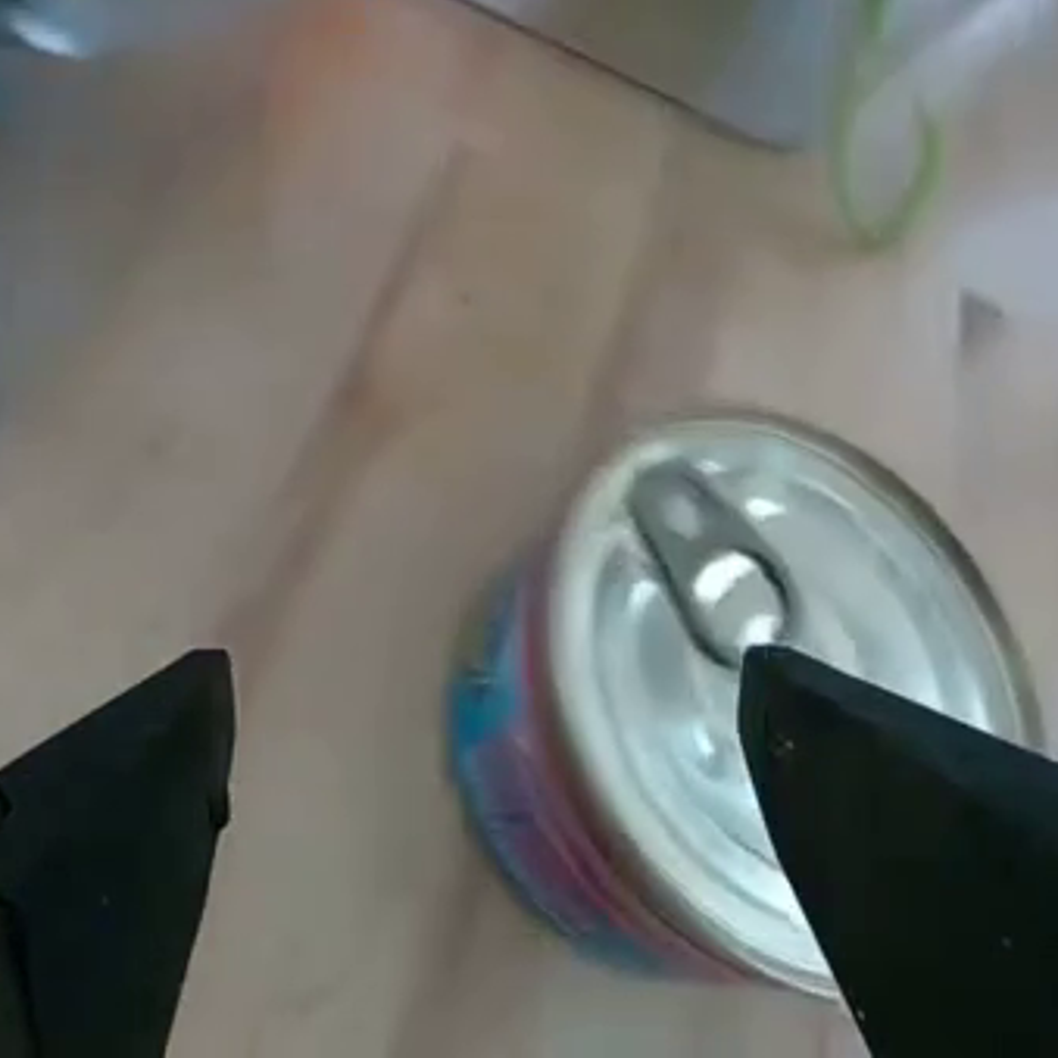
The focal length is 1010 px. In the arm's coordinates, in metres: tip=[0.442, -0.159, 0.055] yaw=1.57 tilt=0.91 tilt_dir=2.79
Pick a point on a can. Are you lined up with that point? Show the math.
Can: pixel (741, 541)
Going straight down, the gripper lands at: (311, 790)
Error right in the image ≈ 0.050 m
Error up in the image ≈ 0.031 m
Image right, in the arm's axes = (cos(yaw), sin(yaw)) = (cos(1.57), sin(1.57)) = (0.001, 1.000)
Image up, in the arm's axes = (-sin(yaw), cos(yaw)) = (-1.000, 0.001)
Move = error right × image right + error up × image up = 0.050 × (0.001, 1.000) + 0.031 × (-1.000, 0.001) = (-0.031, 0.050) m
New position = tip + move = (0.442, -0.159) + (-0.031, 0.050) = (0.411, -0.109) m
Distance to move = √((-0.031)² + 0.050²) = 0.059 m
Lined up (within 0.02 m)? 0.059 ≥ 0.02, so no
